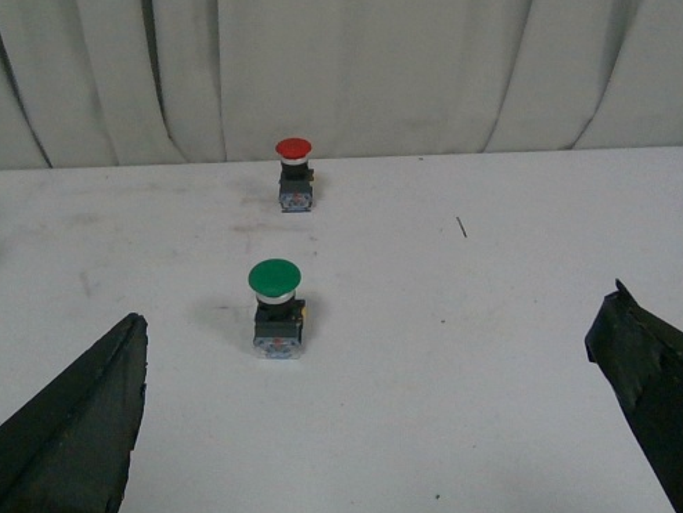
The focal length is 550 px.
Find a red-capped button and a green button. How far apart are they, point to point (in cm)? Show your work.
Red-capped button: at (292, 150), depth ≈ 57.8 cm
Green button: at (273, 278), depth ≈ 40.0 cm
Offset across the image ≈ 10.7 cm
Depth offset = 57.8 − 40.0 = 17.8 cm
Distance = √(offset across the image² + depth offset²) = √(10.7² + 17.8²) = 20.8 cm
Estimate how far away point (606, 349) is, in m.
0.100
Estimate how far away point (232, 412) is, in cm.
39.0
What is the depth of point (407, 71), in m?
0.634
